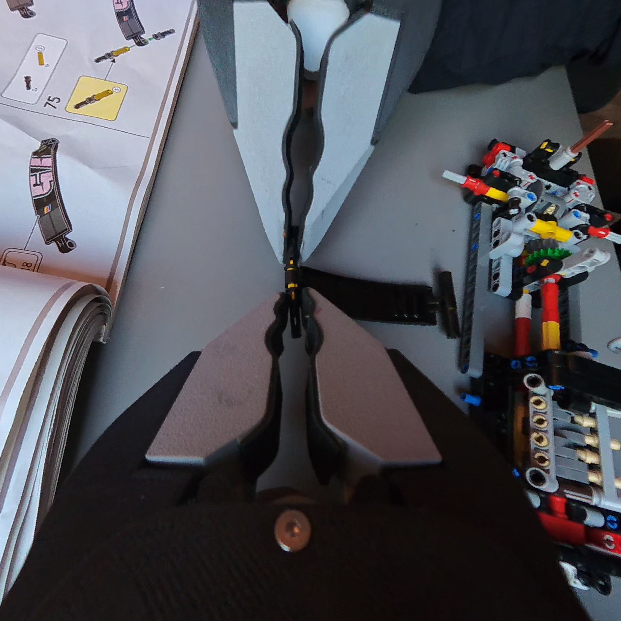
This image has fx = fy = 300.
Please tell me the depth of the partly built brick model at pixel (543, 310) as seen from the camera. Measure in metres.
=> 0.175
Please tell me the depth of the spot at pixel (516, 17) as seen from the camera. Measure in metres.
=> 0.233
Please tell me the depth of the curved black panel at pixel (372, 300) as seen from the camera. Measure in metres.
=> 0.173
